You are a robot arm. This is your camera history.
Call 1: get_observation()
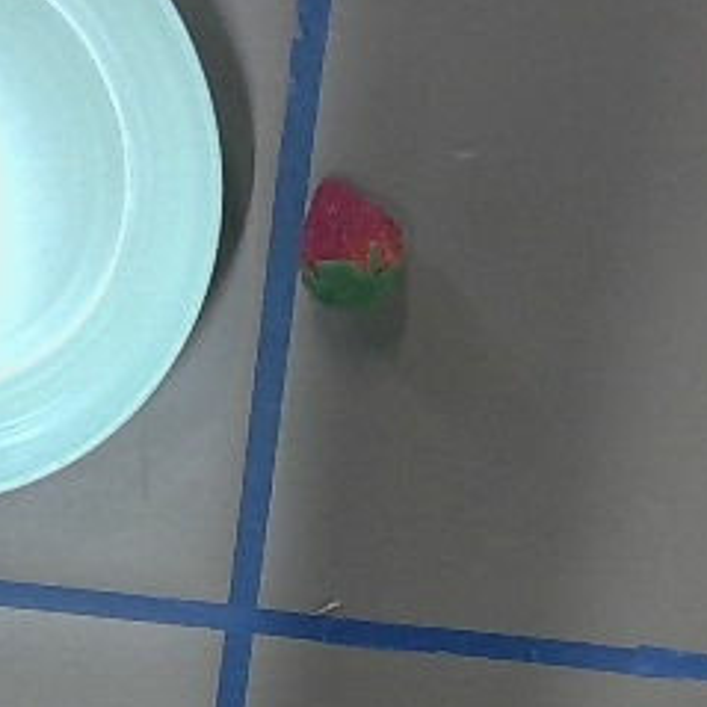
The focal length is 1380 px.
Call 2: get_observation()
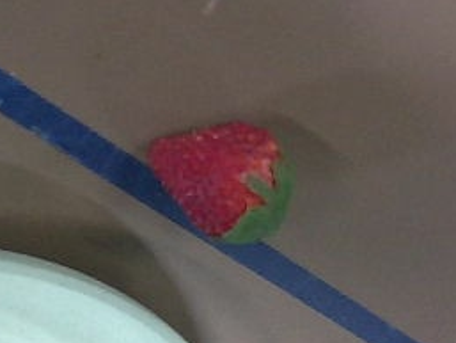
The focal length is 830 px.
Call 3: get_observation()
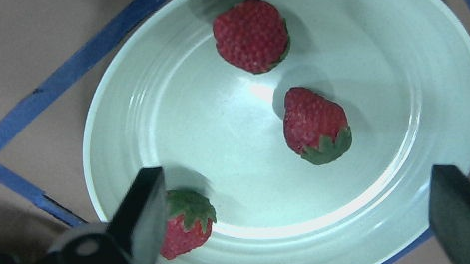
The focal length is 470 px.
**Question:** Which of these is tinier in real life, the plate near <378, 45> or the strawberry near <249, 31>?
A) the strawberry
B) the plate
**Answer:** A) the strawberry

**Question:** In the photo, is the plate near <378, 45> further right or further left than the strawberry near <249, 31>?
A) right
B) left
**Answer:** A) right

